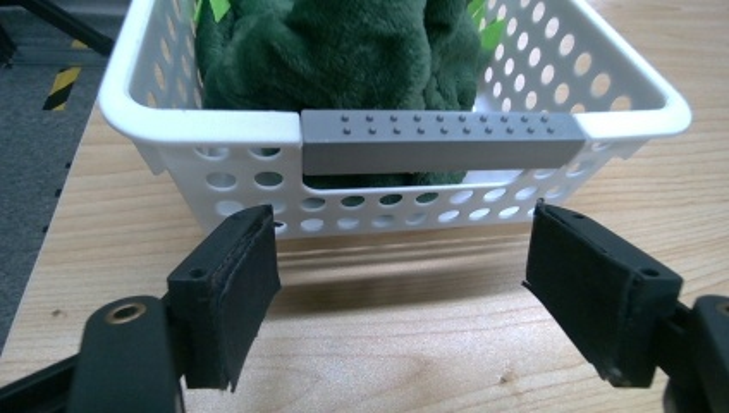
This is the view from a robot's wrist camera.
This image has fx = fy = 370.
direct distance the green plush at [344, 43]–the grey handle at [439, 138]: 39 millimeters
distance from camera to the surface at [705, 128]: 246 millimeters
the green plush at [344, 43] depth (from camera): 105 millimeters
